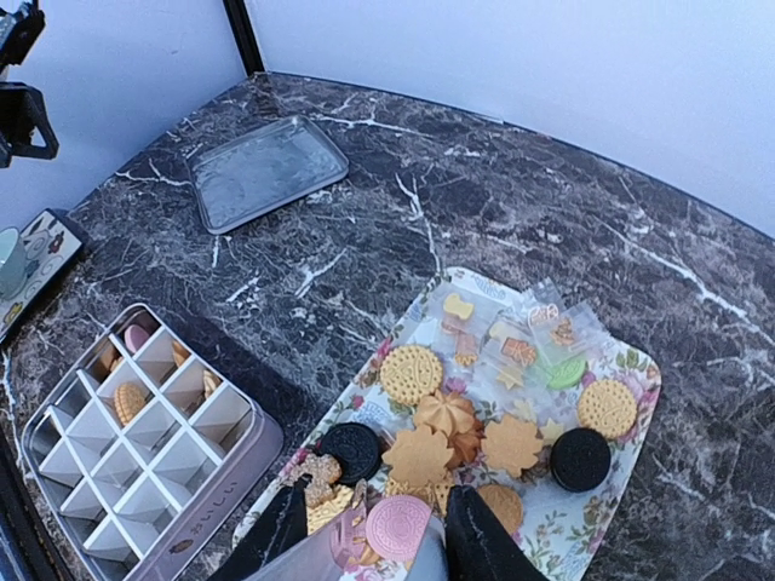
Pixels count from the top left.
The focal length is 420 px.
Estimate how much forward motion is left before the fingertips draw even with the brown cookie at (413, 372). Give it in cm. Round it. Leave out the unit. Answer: 19
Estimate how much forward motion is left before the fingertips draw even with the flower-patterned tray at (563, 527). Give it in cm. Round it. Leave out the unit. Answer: 8
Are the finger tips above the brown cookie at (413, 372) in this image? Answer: no
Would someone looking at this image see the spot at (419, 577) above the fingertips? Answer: no
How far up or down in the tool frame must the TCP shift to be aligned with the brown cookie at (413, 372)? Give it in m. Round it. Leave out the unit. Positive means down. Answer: +0.10
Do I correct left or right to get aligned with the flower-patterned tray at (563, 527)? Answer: right
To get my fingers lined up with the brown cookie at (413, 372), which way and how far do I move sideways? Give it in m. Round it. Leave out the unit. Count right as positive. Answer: +0.03
